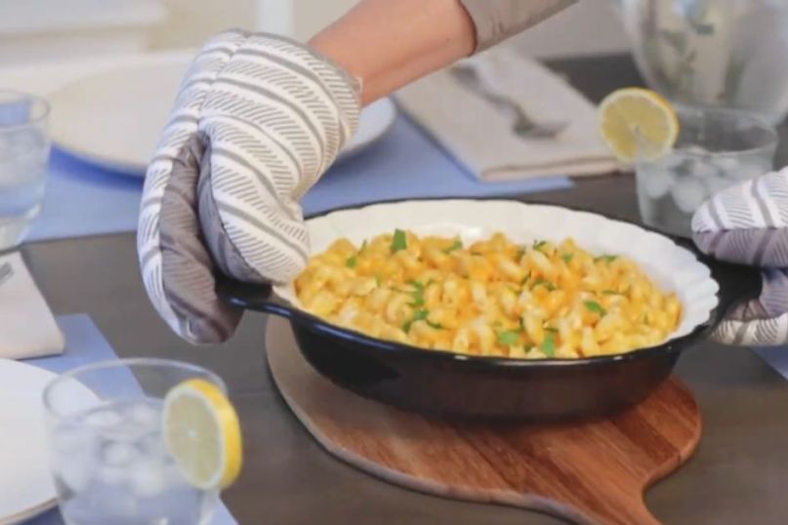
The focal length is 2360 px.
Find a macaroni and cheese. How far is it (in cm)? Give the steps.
Position in the image: (487, 296)
Opposite edges: (295, 281), (679, 311)
Span in the image = √((679 - 295)² + (311 - 281)²) = 385 px
Real span ≈ 23.1 cm
Distance = focal length × real span / span in the image = 2360 × 23.1 / 385 = 141.6 cm
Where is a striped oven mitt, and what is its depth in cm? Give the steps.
Position in the image: (237, 175)
Opposite edges: (174, 328), (294, 43)
Span in the image = √((294 - 174)² + (328 - 43)²) = 309 px
Real span ≈ 18.1 cm
Distance = focal length × real span / span in the image = 2360 × 18.1 / 309 = 138.2 cm
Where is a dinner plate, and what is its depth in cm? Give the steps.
Position in the image: (142, 114)
Opposite edges: (52, 114), (394, 117)
Span in the image = √((394 - 52)² + (117 - 114)²) = 342 px
Real span ≈ 26.6 cm
Distance = focal length × real span / span in the image = 2360 × 26.6 / 342 = 183.6 cm
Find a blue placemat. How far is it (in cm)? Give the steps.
Position in the image: (340, 186)
Opposite edges: (44, 202), (564, 178)
Span in the image = √((564 - 44)² + (202 - 178)²) = 521 px
Real span ≈ 38.5 cm
Distance = focal length × real span / span in the image = 2360 × 38.5 / 521 = 174.4 cm
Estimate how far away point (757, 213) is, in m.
1.453
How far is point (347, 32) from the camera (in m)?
1.520
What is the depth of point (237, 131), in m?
1.380
